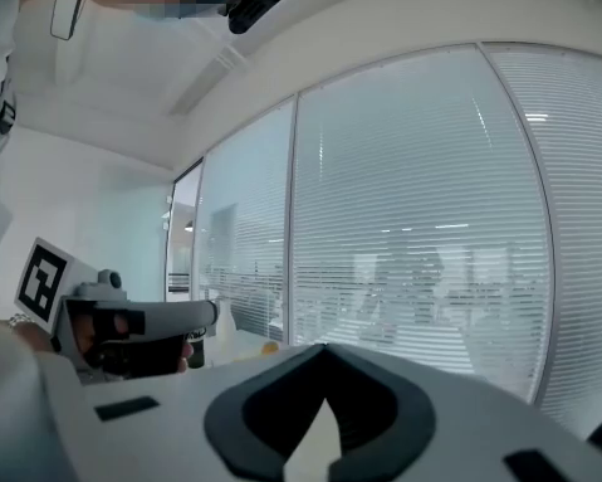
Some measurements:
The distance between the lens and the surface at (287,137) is 1.109 m.
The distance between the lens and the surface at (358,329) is 0.707 m.
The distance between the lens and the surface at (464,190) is 0.524 m.
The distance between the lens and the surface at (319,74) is 1.022 m.
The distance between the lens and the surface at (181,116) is 2.332 m.
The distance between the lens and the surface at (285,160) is 1.084 m.
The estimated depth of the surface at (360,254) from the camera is 0.751 m.
